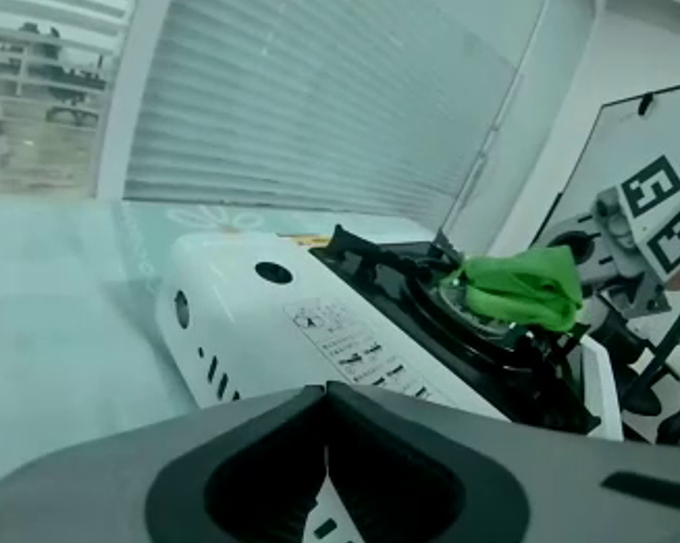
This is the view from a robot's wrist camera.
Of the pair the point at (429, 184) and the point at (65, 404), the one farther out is the point at (429, 184).
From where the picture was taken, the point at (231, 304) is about 148 millimeters away.
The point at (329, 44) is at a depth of 418 millimeters.
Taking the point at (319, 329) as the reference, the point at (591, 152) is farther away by 1204 millimeters.
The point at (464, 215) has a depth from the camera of 1242 millimeters.
